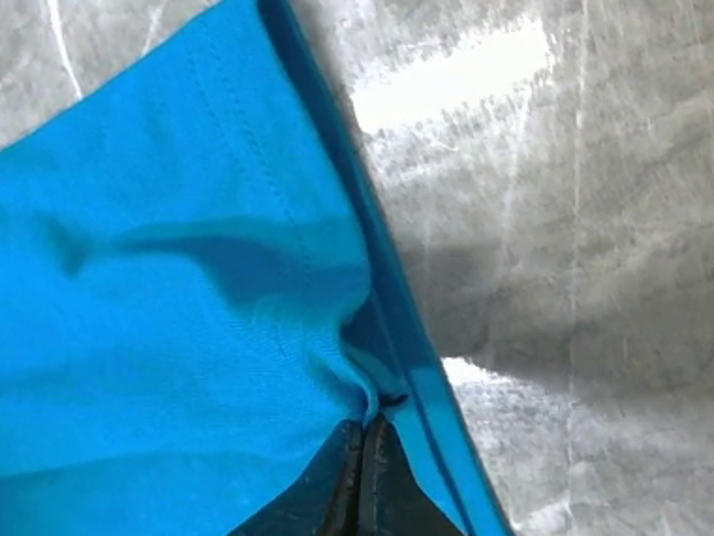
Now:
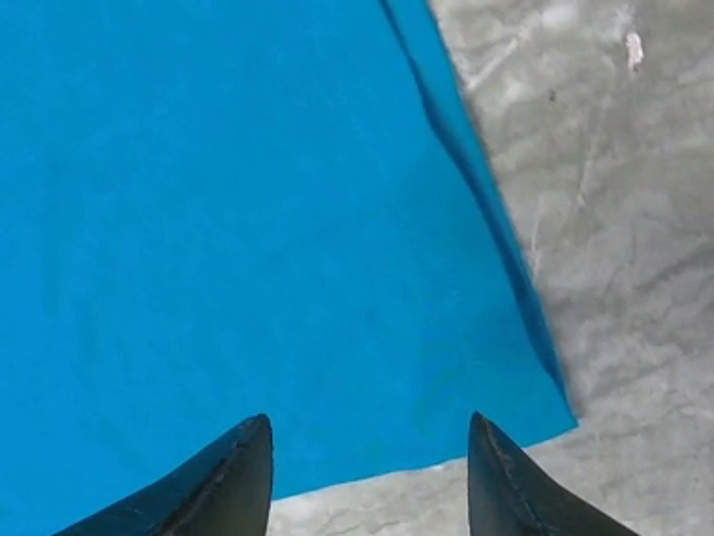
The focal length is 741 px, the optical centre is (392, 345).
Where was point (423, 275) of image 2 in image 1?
out of view
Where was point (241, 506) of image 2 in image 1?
on the gripper
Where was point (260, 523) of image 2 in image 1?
on the gripper
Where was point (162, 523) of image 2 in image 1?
on the gripper
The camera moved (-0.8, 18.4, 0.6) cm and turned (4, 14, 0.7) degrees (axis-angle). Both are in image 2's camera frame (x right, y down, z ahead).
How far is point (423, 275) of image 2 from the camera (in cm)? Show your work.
In image 1: out of view, so can't triangulate
Estimated depth ≈ 20.5 cm
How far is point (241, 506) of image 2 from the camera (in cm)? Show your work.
In image 1: it moves with the camera, so can't triangulate
Estimated depth ≈ 12.2 cm
